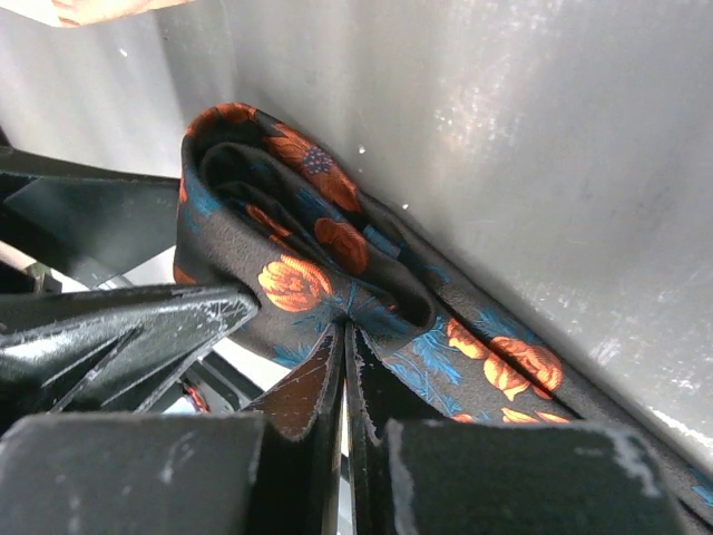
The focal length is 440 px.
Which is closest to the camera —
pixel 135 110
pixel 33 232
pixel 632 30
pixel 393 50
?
pixel 632 30

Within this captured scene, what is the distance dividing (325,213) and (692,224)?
93mm

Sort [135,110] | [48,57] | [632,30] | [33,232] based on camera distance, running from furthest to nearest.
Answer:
[48,57], [135,110], [33,232], [632,30]

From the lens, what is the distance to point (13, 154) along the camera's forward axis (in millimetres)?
153

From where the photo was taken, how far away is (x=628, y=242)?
9.6 cm

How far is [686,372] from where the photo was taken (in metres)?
0.104

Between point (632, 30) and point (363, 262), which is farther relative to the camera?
point (363, 262)

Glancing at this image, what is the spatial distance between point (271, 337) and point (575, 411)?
0.325 ft

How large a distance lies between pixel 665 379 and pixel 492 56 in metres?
0.089

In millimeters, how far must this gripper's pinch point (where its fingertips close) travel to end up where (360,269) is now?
24

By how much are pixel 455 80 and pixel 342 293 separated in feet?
0.205

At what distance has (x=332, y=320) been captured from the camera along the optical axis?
134 mm

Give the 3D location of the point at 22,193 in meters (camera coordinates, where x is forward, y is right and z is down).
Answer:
(0.149, -0.116, -0.027)

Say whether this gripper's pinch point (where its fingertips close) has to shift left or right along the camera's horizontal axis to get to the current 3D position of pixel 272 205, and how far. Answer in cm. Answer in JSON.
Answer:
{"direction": "left", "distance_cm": 2.3}

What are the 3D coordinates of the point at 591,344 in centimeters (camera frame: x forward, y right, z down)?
(11.7, 6.4, 2.0)

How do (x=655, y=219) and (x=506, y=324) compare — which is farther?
(x=506, y=324)

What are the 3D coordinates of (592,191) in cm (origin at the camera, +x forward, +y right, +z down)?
(9.5, 5.2, -1.8)

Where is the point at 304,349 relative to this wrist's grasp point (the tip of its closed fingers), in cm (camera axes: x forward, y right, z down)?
(0.0, -1.4, 0.6)

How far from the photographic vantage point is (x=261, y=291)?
13.7 centimetres

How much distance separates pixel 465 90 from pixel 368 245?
0.173 ft

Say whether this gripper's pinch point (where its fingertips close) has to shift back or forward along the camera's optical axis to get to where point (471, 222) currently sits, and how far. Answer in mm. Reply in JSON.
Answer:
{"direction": "back", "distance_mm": 29}

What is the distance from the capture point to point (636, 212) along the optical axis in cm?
9.2

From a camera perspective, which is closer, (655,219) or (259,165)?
(655,219)

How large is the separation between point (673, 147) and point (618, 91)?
0.048 feet

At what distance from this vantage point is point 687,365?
0.103 m

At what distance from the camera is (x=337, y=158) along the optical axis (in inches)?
5.51

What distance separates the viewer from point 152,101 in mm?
194
